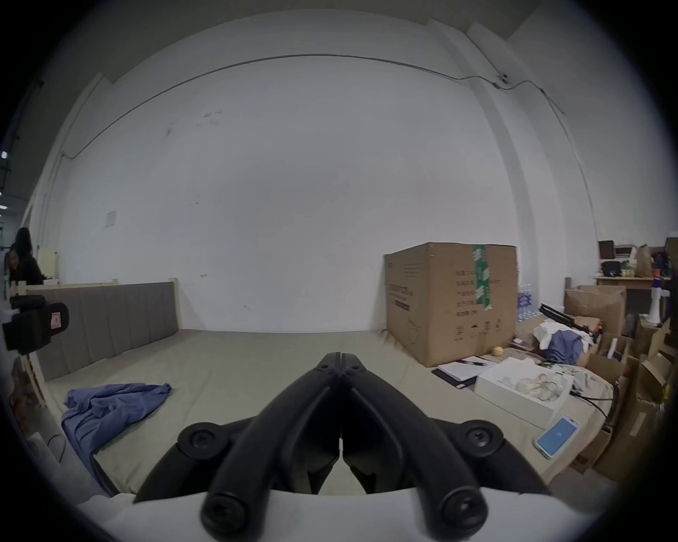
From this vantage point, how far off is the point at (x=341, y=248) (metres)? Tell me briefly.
Around 1.31 m.
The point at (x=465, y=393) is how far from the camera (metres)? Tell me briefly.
It's 0.47 m away.
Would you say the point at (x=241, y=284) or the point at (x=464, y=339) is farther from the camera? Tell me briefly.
The point at (x=241, y=284) sits farther back.
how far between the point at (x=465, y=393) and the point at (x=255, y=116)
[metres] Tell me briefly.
Just about 2.15 m.
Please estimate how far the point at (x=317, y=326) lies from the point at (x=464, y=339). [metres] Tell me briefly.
Looks like 0.89 m.
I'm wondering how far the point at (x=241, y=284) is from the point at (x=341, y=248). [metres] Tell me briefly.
Around 0.72 m.
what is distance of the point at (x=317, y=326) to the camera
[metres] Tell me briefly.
I'd estimate 1.29 m.
